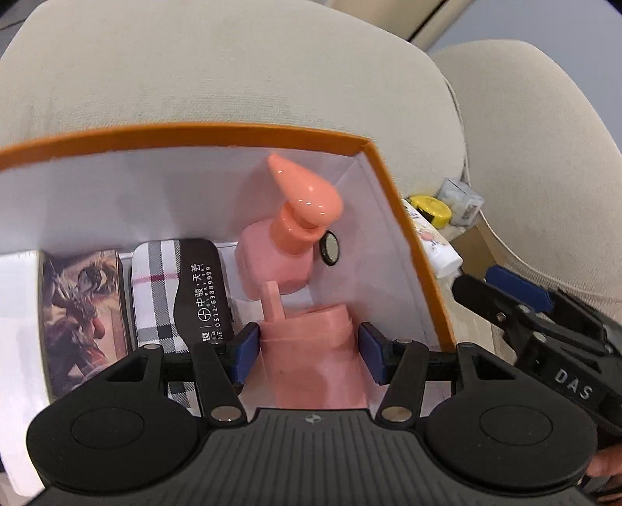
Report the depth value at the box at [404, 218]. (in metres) I'd estimate 0.127 metres.
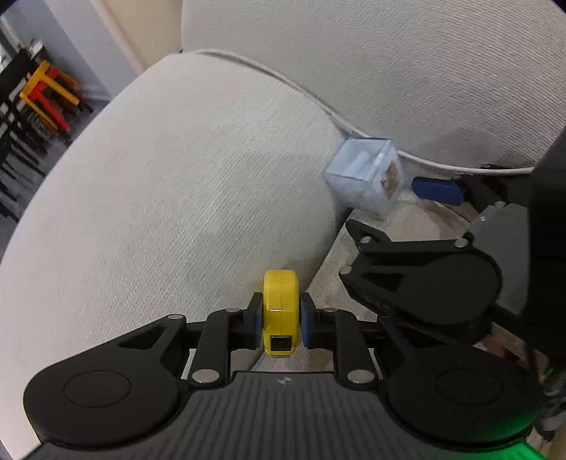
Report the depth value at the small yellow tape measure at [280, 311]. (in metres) I'd estimate 0.121 metres.
